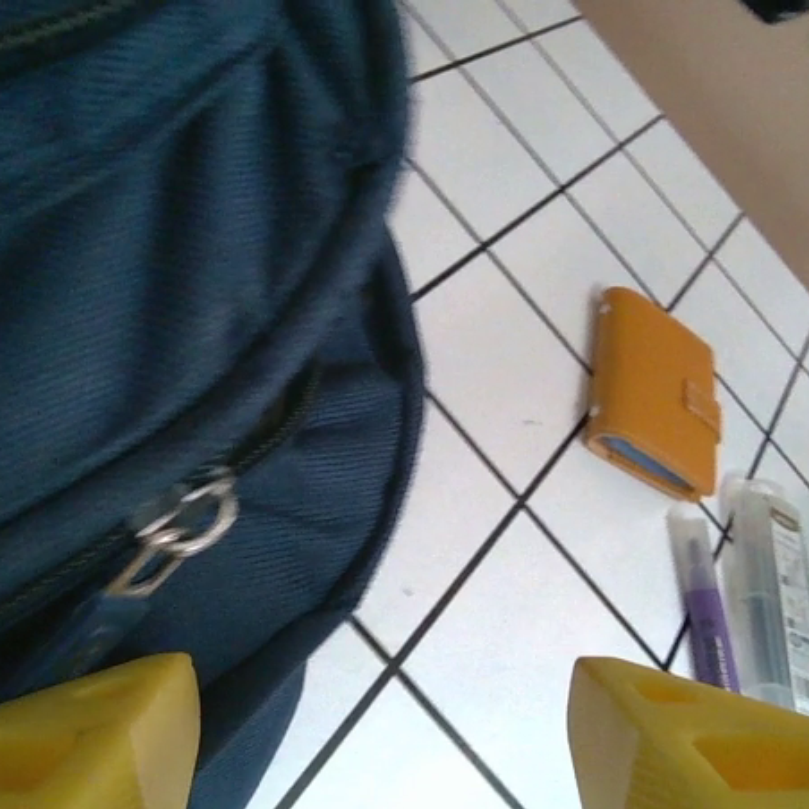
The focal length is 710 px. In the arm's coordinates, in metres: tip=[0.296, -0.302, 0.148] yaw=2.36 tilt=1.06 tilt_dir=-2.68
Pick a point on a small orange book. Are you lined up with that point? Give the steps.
Small orange book: pixel (654, 410)
Spot straight below the gripper: (134, 760)
Offset right in the picture ≈ 0.223 m
Offset up in the picture ≈ 0.169 m
Picture right, in the arm's axes = (cos(yaw), sin(yaw)) = (cos(2.36), sin(2.36)) = (-0.710, 0.704)
Picture up, in the arm's axes = (-sin(yaw), cos(yaw)) = (-0.704, -0.710)
Move = offset right × picture right + offset up × picture up = 0.223 × (-0.710, 0.704) + 0.169 × (-0.704, -0.710) = (-0.277, 0.037) m
Goal = tip + move = (0.296, -0.302) + (-0.277, 0.037) = (0.019, -0.265) m
Length of the move = √((-0.277)² + 0.037²) = 0.279 m
Lined up (within 0.02 m)? 0.279 ≥ 0.02, so no
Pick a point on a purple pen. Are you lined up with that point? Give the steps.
Purple pen: pixel (715, 661)
Spot straight below the gripper: (134, 760)
Offset right in the picture ≈ 0.251 m
Offset up in the picture ≈ 0.051 m
Picture right, in the arm's axes = (cos(yaw), sin(yaw)) = (cos(2.36), sin(2.36)) = (-0.710, 0.704)
Picture up, in the arm's axes = (-sin(yaw), cos(yaw)) = (-0.704, -0.710)
Move = offset right × picture right + offset up × picture up = 0.251 × (-0.710, 0.704) + 0.051 × (-0.704, -0.710) = (-0.214, 0.140) m
Goal = tip + move = (0.296, -0.302) + (-0.214, 0.140) = (0.082, -0.162) m
Length of the move = √((-0.214)² + 0.140²) = 0.256 m
Lined up (within 0.02 m)? 0.256 ≥ 0.02, so no
